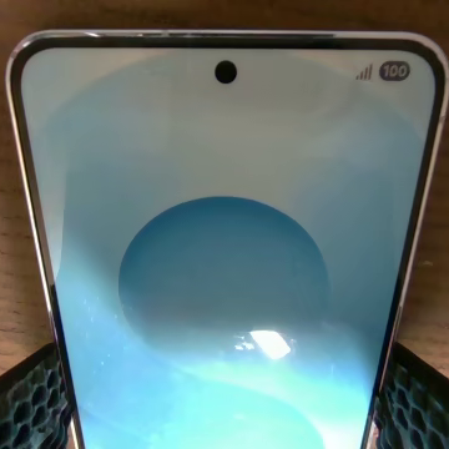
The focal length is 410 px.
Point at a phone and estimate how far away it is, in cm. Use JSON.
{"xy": [228, 149], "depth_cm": 6.7}
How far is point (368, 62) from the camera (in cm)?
6.2
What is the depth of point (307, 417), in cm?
9.1
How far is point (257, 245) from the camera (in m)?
0.07
